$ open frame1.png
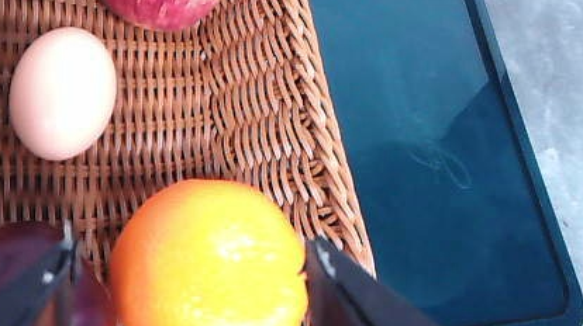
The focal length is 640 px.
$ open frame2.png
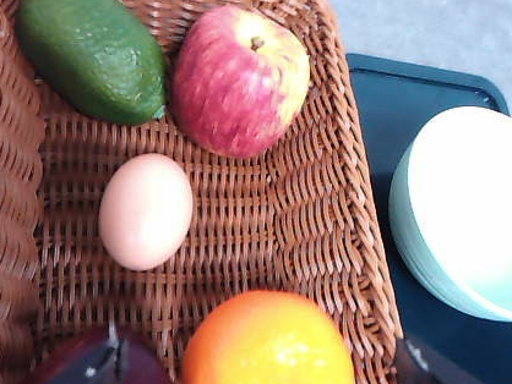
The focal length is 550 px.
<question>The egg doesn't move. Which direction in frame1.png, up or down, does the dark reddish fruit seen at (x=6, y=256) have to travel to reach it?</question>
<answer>up</answer>
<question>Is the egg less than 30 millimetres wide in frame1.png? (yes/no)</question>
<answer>no</answer>
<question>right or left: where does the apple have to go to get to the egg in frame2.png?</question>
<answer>left</answer>
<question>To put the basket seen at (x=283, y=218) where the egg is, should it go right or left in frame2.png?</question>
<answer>left</answer>
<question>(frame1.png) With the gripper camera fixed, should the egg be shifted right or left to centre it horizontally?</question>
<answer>right</answer>
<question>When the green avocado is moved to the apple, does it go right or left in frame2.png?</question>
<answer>right</answer>
